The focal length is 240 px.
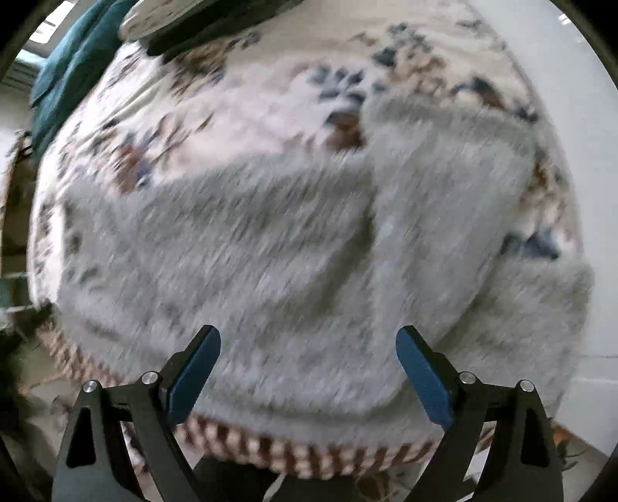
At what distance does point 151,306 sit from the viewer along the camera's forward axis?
0.726 ft

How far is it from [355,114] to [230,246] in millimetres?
196

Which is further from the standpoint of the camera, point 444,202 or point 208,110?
point 208,110

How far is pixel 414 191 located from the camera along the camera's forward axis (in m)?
0.162

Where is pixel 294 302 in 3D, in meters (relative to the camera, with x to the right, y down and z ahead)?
(-0.014, 0.027, 0.181)

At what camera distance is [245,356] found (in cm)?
19.3

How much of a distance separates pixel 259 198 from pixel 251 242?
3.7 centimetres

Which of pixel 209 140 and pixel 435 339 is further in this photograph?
pixel 209 140

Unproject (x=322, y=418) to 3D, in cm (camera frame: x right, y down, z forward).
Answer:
(0.9, 13.7, 18.2)

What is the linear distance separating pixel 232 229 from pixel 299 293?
0.079 meters

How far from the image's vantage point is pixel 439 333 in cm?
16.2

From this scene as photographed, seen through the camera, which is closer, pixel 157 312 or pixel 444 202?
pixel 444 202

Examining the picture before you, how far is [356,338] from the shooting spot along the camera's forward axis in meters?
0.175

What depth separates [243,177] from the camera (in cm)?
18.8

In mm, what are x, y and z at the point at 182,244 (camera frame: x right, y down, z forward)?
(-129, -23, 208)

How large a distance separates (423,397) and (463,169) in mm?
174

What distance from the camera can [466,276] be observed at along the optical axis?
0.515 ft

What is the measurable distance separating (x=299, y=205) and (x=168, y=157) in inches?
9.39

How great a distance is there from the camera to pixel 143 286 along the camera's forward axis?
22.3cm

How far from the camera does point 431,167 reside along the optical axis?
6.27 inches

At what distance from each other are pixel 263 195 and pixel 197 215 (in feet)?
0.234
